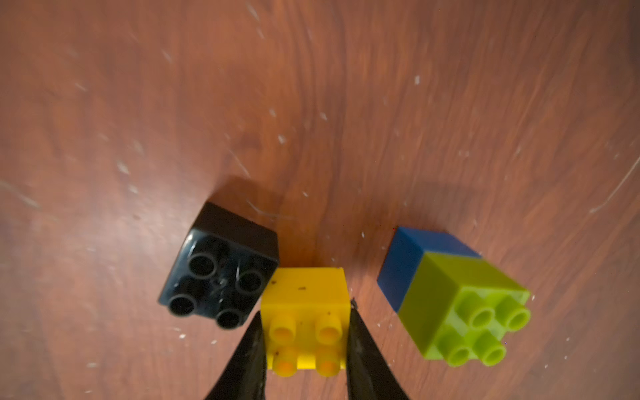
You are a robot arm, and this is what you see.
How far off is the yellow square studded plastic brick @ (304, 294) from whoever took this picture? approx. 81 mm
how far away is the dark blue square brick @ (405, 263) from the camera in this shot approx. 98 mm
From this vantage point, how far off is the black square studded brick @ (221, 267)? approx. 74 mm
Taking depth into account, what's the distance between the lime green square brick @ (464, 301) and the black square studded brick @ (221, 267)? approx. 82 mm
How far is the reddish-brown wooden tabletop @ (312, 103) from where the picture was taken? approx. 81 mm
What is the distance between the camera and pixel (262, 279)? approx. 74 mm
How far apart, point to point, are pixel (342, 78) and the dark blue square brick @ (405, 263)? approx. 75 mm
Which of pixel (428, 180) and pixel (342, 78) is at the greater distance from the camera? pixel (428, 180)
